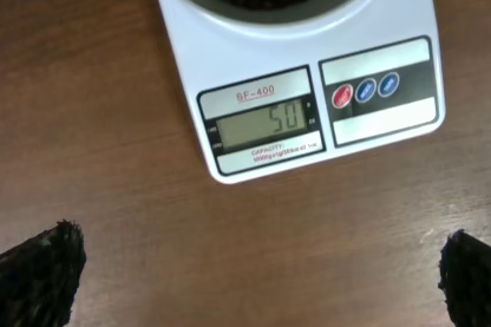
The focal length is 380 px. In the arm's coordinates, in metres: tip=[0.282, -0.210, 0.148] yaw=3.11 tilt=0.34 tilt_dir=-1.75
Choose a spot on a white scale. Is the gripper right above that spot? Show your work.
White scale: pixel (301, 100)
Going straight down, the gripper lands at: (255, 143)
Gap right in the picture ~ 0.027 m
Gap up in the picture ~ 0.026 m
Picture right, in the arm's axes = (cos(yaw), sin(yaw)) = (cos(3.11), sin(3.11)) = (-1.000, 0.032)
Picture up, in the arm's axes = (-sin(yaw), cos(yaw)) = (-0.032, -1.000)
Move = gap right * picture right + gap up * picture up = 0.027 * (-1.000, 0.032) + 0.026 * (-0.032, -1.000) = (-0.028, -0.025) m
New position = tip + move = (0.282, -0.210) + (-0.028, -0.025) = (0.254, -0.235) m
Length of the move = sqrt((-0.028)**2 + (-0.025)**2) = 0.038 m
Lined up (within 0.02 m)? 0.038 >= 0.02, so no
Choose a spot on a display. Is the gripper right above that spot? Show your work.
Display: pixel (277, 119)
Going straight down, the gripper lands at: (255, 143)
Gap right in the picture ~ 0.014 m
Gap up in the picture ~ 0.014 m
Picture right, in the arm's axes = (cos(yaw), sin(yaw)) = (cos(3.11), sin(3.11)) = (-1.000, 0.032)
Picture up, in the arm's axes = (-sin(yaw), cos(yaw)) = (-0.032, -1.000)
Move = gap right * picture right + gap up * picture up = 0.014 * (-1.000, 0.032) + 0.014 * (-0.032, -1.000) = (-0.014, -0.014) m
New position = tip + move = (0.282, -0.210) + (-0.014, -0.014) = (0.268, -0.224) m
Length of the move = sqrt((-0.014)**2 + (-0.014)**2) = 0.01980 m
Lined up (within 0.02 m)? 0.01980 < 0.02, so yes
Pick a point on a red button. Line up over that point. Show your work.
Red button: pixel (344, 92)
Going straight down, the gripper lands at: (255, 143)
Gap right in the picture ~ 0.052 m
Gap up in the picture ~ 0.031 m
Picture right, in the arm's axes = (cos(yaw), sin(yaw)) = (cos(3.11), sin(3.11)) = (-1.000, 0.032)
Picture up, in the arm's axes = (-sin(yaw), cos(yaw)) = (-0.032, -1.000)
Move = gap right * picture right + gap up * picture up = 0.052 * (-1.000, 0.032) + 0.031 * (-0.032, -1.000) = (-0.053, -0.029) m
New position = tip + move = (0.282, -0.210) + (-0.053, -0.029) = (0.229, -0.239) m
Length of the move = sqrt((-0.053)**2 + (-0.029)**2) = 0.060 m
Lined up before moving (within 0.02 m)? 0.060 >= 0.02, so no
